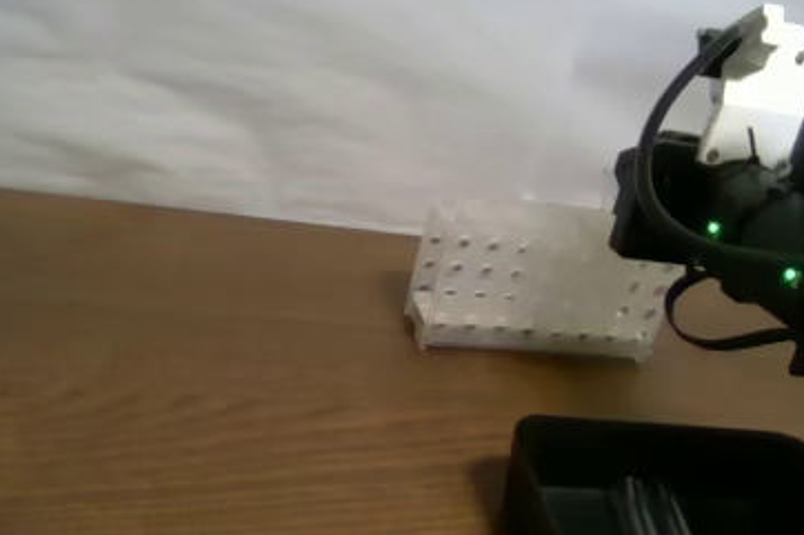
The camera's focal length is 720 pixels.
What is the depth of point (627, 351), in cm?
53.4
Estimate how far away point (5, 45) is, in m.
0.533
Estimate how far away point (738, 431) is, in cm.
39.2
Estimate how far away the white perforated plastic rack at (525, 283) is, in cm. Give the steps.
True size ≈ 10.3 cm
Edges: (540, 349), (548, 205)
Size in the image = sqrt((548 - 540)^2 + (349 - 205)^2) = 144 px
Depth = focal length * true size / size in the image = 720 * 10.3 / 144 = 51.5 cm
